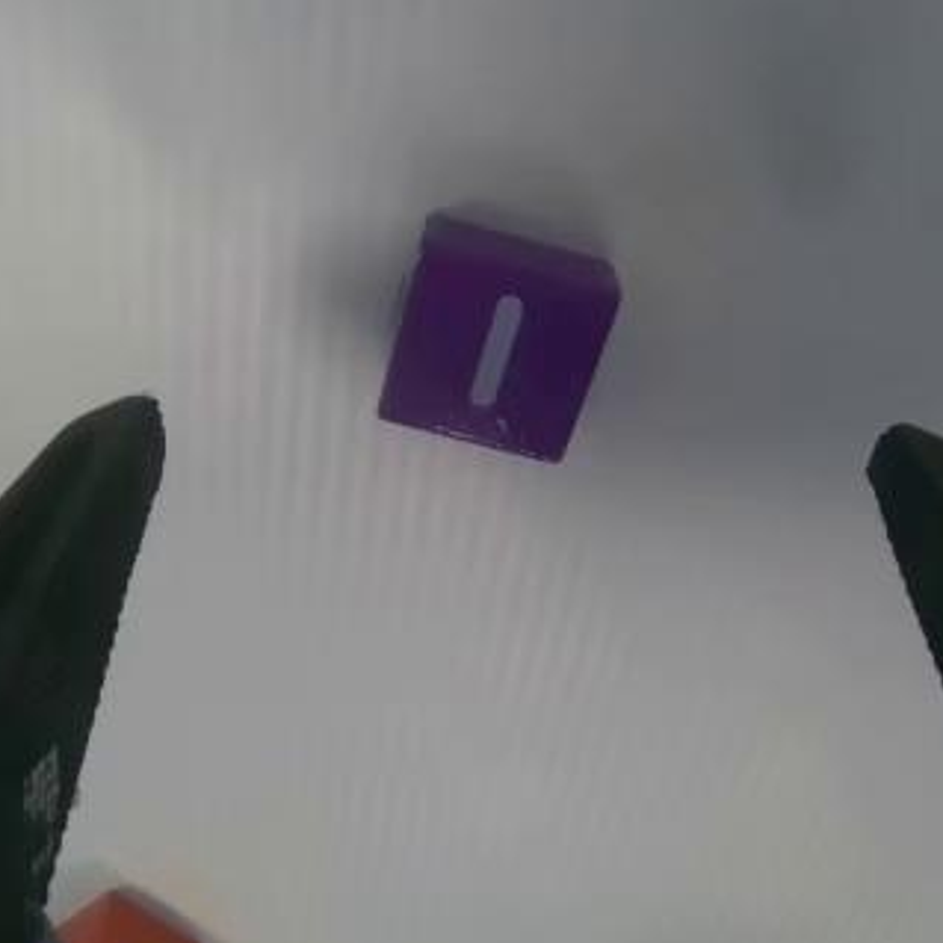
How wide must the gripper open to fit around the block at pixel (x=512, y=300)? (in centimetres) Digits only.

2.9

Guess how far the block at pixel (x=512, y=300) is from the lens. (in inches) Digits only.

5.4

